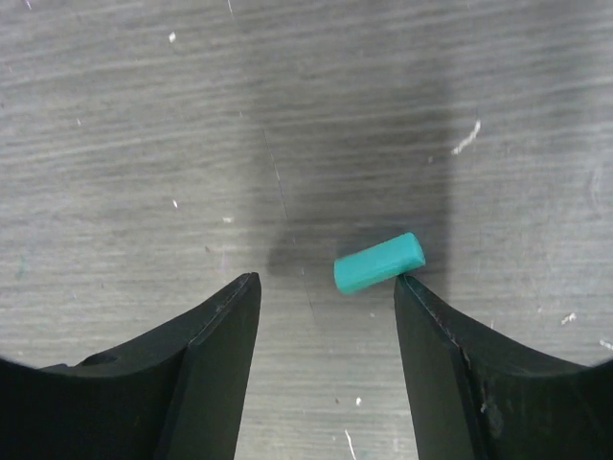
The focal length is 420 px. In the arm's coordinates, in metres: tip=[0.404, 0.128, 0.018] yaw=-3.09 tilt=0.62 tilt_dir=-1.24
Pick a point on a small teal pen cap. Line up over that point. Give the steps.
Small teal pen cap: pixel (367, 267)
Spot straight below the gripper: (327, 279)
Error right in the image: about 0.015 m
Error up in the image: about 0.008 m
Image right, in the arm's axes = (cos(yaw), sin(yaw)) = (cos(-3.09), sin(-3.09)) = (-0.999, -0.052)
Image up, in the arm's axes = (-sin(yaw), cos(yaw)) = (0.052, -0.999)
Move = error right * image right + error up * image up = 0.015 * (-0.999, -0.052) + 0.008 * (0.052, -0.999) = (-0.015, -0.009) m
Goal = tip + move = (0.404, 0.128) + (-0.015, -0.009) = (0.389, 0.119) m
Distance to move = sqrt((-0.015)^2 + (-0.009)^2) = 0.017 m
Lined up already (within 0.02 m)? 0.017 < 0.02, so yes
